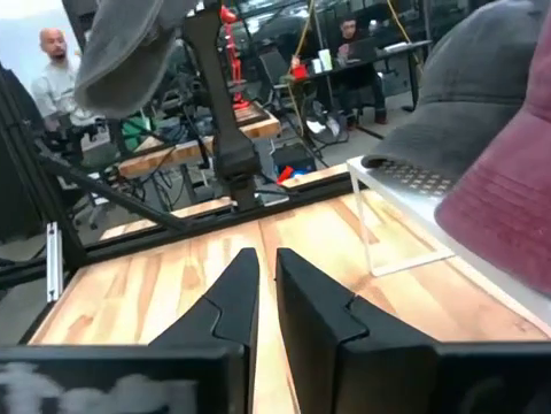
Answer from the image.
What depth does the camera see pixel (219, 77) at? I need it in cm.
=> 62.7 cm
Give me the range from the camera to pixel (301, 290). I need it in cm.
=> 8.0 cm
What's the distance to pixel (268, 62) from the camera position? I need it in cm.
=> 422.3 cm
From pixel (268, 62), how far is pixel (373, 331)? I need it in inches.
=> 176.2 in
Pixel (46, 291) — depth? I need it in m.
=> 0.655 m
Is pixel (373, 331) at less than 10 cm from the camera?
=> yes
